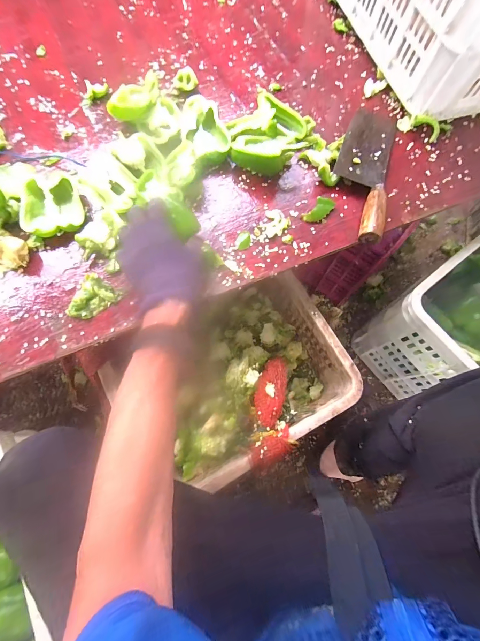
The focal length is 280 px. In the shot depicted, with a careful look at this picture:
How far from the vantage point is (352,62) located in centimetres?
51.8

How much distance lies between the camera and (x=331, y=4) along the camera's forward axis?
0.550 m

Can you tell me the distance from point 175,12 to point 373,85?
434mm

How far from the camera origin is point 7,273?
40.2 cm

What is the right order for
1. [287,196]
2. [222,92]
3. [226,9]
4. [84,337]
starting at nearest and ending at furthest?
[84,337] < [287,196] < [222,92] < [226,9]

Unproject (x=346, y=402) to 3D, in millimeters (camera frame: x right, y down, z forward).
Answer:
(159, 123, 416)

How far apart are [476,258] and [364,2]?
19.69 inches

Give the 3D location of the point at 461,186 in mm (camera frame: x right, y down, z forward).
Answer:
(346, -209, 435)

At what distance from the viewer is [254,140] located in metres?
0.437

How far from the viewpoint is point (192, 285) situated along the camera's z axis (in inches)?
15.25

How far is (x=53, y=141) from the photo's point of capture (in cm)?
47.4

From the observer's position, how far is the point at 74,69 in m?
0.525

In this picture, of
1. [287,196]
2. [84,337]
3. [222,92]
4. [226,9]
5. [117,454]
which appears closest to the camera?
[117,454]

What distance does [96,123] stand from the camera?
0.485m

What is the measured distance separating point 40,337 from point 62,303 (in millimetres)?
52

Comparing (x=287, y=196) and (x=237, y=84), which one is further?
(x=237, y=84)

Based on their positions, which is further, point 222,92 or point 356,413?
point 356,413

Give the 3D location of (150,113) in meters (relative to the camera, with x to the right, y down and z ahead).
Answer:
(-0.146, -0.337, 0.452)

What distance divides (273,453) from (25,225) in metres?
0.476

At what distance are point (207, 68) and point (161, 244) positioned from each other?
407 mm

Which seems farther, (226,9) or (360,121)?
(226,9)

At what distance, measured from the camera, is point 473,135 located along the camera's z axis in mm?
466

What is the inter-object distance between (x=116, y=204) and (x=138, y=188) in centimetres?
4.2
